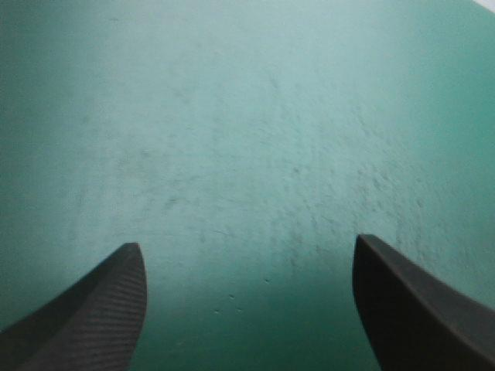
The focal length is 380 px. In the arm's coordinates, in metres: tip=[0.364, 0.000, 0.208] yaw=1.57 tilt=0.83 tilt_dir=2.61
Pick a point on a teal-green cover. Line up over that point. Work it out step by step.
Teal-green cover: pixel (247, 117)
Spot straight below the gripper: (135, 285)
Error right in the picture ≈ 0.087 m
Error up in the picture ≈ 0.138 m
Picture right, in the arm's axes = (cos(yaw), sin(yaw)) = (cos(1.57), sin(1.57)) = (0.001, 1.000)
Picture up, in the arm's axes = (-sin(yaw), cos(yaw)) = (-1.000, 0.001)
Move = error right × picture right + error up × picture up = 0.087 × (0.001, 1.000) + 0.138 × (-1.000, 0.001) = (-0.138, 0.087) m
Goal = tip + move = (0.364, 0.000) + (-0.138, 0.087) = (0.226, 0.087) m
Length of the move = √((-0.138)² + 0.087²) = 0.163 m
Lined up before moving (within 0.02 m)? 0.163 ≥ 0.02, so no
